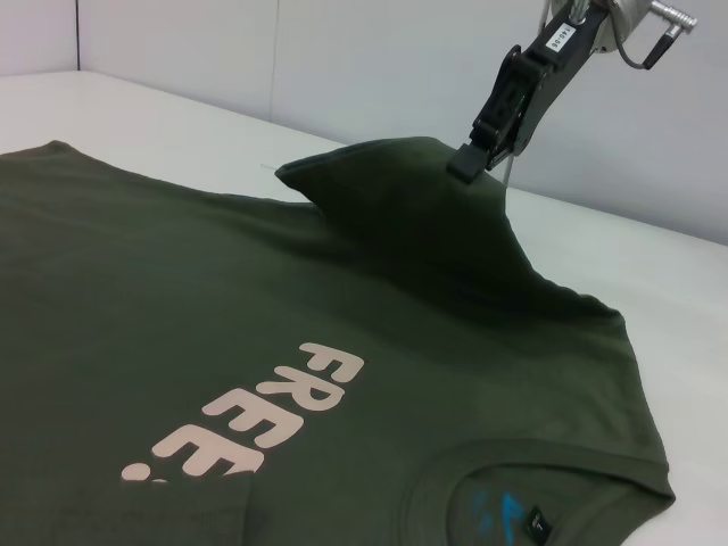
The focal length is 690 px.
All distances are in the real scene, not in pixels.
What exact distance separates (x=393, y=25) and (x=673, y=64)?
1.097ft

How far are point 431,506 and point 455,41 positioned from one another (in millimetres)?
656

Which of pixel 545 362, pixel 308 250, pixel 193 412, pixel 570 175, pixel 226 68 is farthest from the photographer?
pixel 226 68

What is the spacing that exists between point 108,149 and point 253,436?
52.9cm

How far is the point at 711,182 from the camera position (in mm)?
779

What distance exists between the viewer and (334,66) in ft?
3.076

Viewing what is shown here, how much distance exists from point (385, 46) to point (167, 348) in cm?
59.1

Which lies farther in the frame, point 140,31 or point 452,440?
point 140,31

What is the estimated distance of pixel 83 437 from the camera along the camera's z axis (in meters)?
0.357

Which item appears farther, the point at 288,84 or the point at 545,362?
the point at 288,84

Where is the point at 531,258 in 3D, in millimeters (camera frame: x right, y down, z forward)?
(169, -17, 666)

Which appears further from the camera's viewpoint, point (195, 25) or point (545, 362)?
point (195, 25)

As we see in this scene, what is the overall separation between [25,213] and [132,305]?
0.624 feet

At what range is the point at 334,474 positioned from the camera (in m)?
0.355

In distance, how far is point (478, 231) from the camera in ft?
1.687

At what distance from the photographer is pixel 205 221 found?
63.6 cm

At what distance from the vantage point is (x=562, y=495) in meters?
0.362

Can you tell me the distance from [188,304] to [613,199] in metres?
0.553

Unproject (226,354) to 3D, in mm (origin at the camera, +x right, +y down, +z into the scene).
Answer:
(-82, 50, 442)

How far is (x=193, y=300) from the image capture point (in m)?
0.500

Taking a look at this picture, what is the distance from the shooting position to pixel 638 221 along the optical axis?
82.3 centimetres

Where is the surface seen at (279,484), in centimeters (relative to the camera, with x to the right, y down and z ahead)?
(-3.8, 10.2, 34.3)

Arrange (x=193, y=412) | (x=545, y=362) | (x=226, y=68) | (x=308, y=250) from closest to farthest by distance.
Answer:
1. (x=193, y=412)
2. (x=545, y=362)
3. (x=308, y=250)
4. (x=226, y=68)
